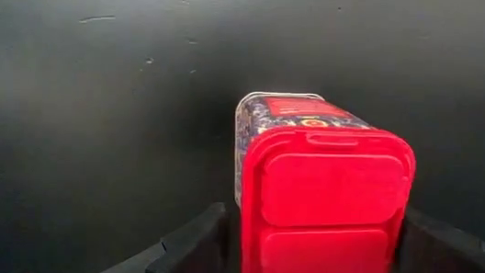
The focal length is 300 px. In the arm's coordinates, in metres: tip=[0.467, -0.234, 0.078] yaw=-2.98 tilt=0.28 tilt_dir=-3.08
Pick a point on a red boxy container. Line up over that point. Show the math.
Red boxy container: pixel (325, 167)
Spot straight below the gripper: (307, 218)
Error right in the picture ≈ -0.004 m
Error up in the picture ≈ 0.028 m
Picture right, in the arm's axes = (cos(yaw), sin(yaw)) = (cos(-2.98), sin(-2.98)) = (-0.987, -0.161)
Picture up, in the arm's axes = (-sin(yaw), cos(yaw)) = (0.161, -0.987)
Move = error right · picture right + error up · picture up = -0.004 · (-0.987, -0.161) + 0.028 · (0.161, -0.987) = (0.008, -0.027) m
Goal = tip + move = (0.467, -0.234) + (0.008, -0.027) = (0.475, -0.261) m
Distance to move = √(0.008² + (-0.027)²) = 0.028 m
Lined up to begin with (within 0.02 m)? 0.028 ≥ 0.02, so no
